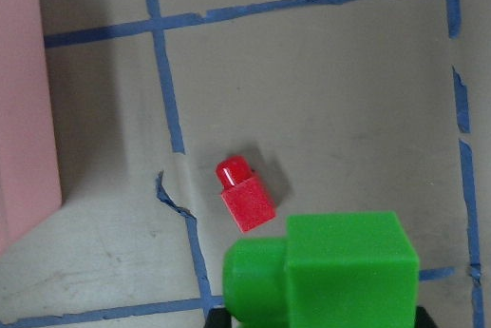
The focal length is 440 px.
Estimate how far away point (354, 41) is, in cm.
35.5
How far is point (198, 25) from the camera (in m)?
0.353
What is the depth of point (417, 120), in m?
0.365
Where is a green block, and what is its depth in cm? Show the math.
Pixel: (323, 298)
Endpoints: (226, 305), (415, 305)
Apparent size = 415 - 226 = 189 px
Physical size ≈ 5.8 cm
Distance from the camera = focal length × physical size / apparent size = 440 × 5.8 / 189 = 13.5 cm
